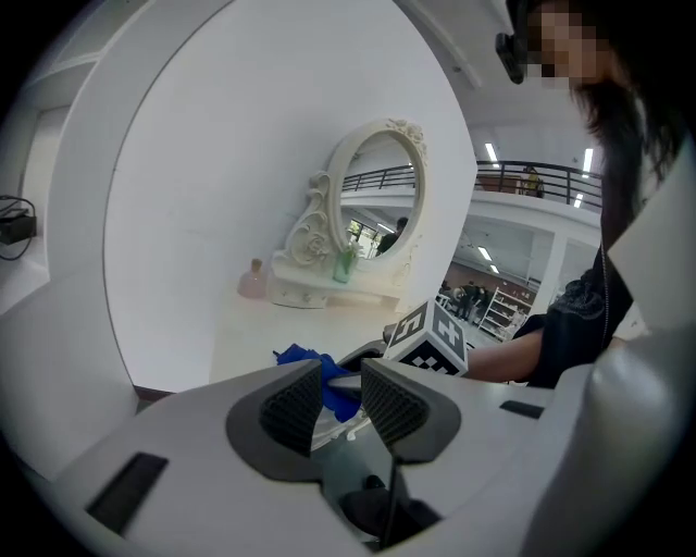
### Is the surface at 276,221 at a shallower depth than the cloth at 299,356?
No

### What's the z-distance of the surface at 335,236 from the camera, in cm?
Around 57.1 cm

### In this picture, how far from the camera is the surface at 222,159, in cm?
Around 35.6 cm

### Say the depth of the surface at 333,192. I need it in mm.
Around 508 mm

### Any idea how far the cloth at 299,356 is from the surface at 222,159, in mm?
Around 572 mm

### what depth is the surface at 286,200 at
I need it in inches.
Around 19.8 in

